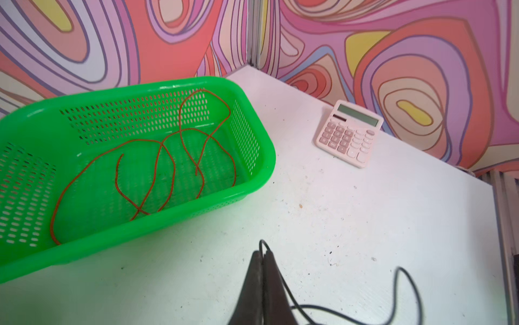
Prompt: With the least rotation, the arm should get the green basket seen at (56, 133) off the edge of the image. Should the camera yaw right or left?
Response: right

Prompt: If the picture stays fixed, which way must the frame move to put the green basket seen at (56, 133) in the centre, right or left?
Response: left

Prompt: With col = 1 - int(2 * x / width), which index would the calculator get, column 0 or column 1?
Response: column 0

Prompt: If the hand sits mid-frame, which side of it, right or left, has more room to spare because of the calculator?
Response: left

